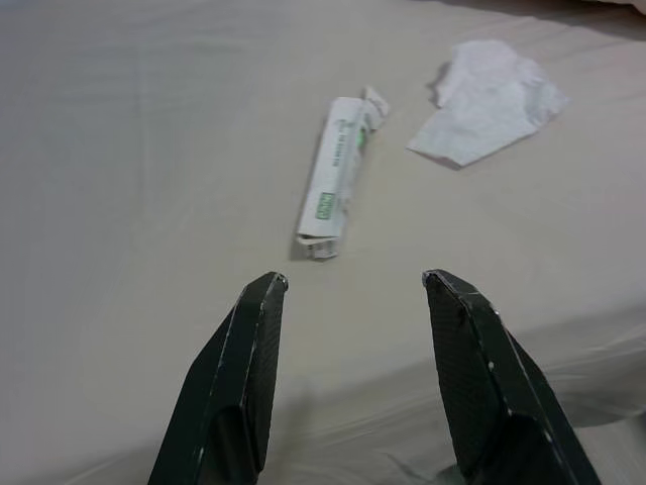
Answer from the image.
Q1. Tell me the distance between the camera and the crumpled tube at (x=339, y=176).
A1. 30.1 cm.

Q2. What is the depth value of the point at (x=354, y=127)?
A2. 32.2 cm.

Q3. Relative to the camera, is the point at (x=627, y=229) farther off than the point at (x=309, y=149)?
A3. No.

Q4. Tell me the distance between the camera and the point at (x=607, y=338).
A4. 26.2 cm.

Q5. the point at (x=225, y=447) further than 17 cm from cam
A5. No.

